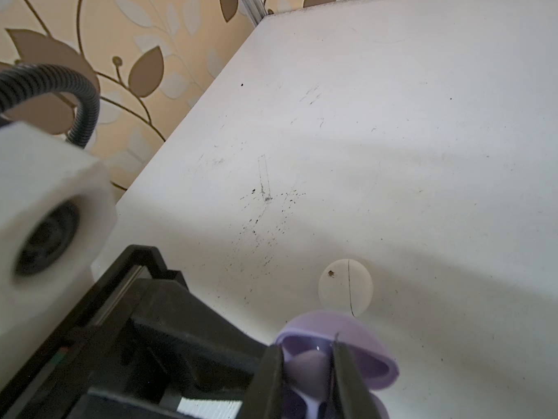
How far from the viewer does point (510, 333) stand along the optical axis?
182 millimetres

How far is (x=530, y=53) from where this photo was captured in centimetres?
27.9

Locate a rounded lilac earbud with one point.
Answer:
[303, 368]

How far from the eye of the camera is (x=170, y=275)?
6.11 inches

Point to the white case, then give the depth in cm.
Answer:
(346, 288), 23.7 cm

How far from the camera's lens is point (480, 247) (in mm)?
217

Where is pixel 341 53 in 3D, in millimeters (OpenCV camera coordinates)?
(109, -249, 455)

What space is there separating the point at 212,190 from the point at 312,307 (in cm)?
24.8

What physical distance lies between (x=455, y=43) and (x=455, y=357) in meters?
0.361

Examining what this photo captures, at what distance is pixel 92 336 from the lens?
109 millimetres

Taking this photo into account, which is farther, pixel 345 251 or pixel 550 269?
pixel 345 251

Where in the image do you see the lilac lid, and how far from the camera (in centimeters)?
(341, 325), 10.5 centimeters

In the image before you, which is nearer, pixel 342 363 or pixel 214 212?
pixel 342 363

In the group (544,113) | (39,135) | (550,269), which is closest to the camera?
(39,135)

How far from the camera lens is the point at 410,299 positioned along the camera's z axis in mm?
226

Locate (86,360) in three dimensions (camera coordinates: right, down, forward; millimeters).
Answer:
(-65, 48, 103)

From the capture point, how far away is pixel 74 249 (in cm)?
7.8

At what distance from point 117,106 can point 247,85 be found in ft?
0.890

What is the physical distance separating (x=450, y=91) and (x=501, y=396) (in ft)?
0.947

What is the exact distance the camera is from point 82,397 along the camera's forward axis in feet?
0.310
